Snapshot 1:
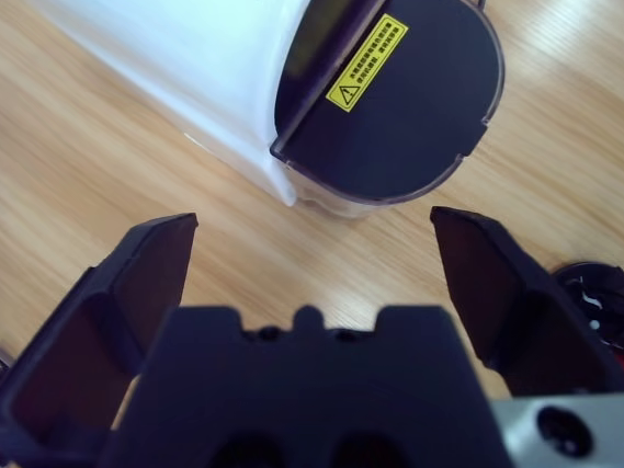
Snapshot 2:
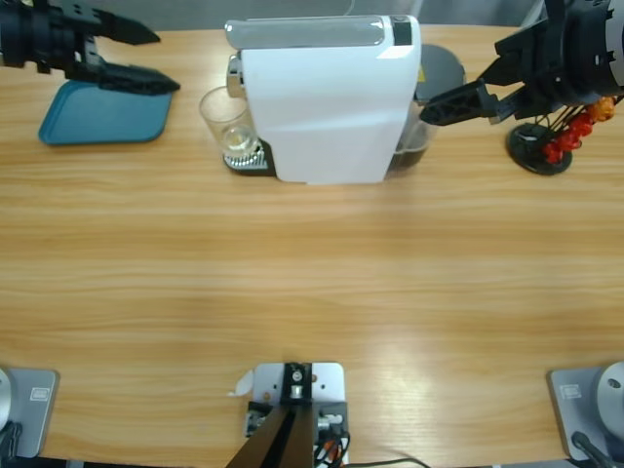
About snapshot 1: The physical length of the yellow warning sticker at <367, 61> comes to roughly 4.5 cm.
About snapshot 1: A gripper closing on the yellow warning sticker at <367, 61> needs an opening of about 1.2 cm.
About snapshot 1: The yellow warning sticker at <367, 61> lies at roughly 14.0 cm from the camera.
